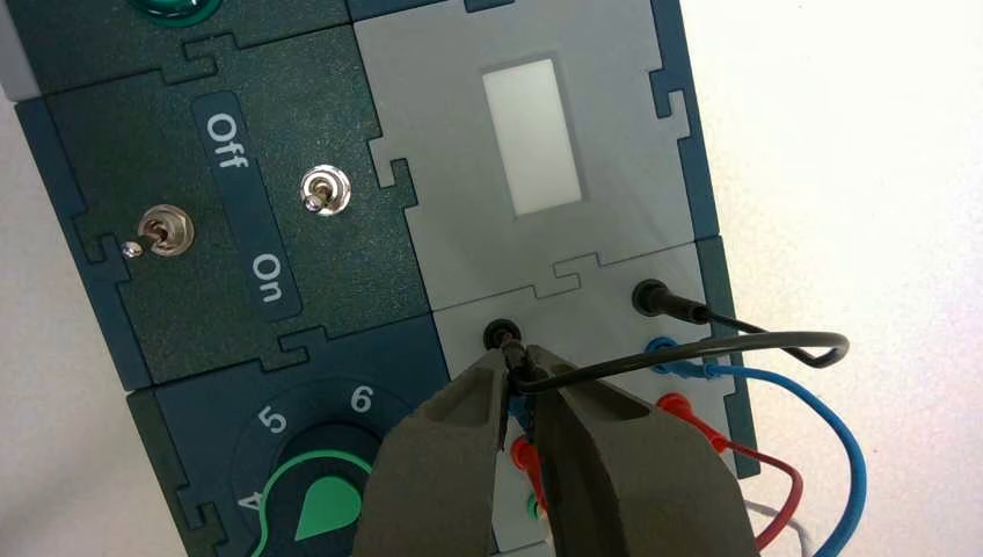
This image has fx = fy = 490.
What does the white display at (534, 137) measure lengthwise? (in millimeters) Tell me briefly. Somewhere around 49 mm.
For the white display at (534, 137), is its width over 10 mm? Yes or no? Yes
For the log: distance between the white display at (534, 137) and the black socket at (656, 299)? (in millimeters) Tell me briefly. My estimate is 71 mm.
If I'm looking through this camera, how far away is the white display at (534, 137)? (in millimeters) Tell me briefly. About 169 mm.
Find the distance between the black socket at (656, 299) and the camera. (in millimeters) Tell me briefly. About 173 mm.
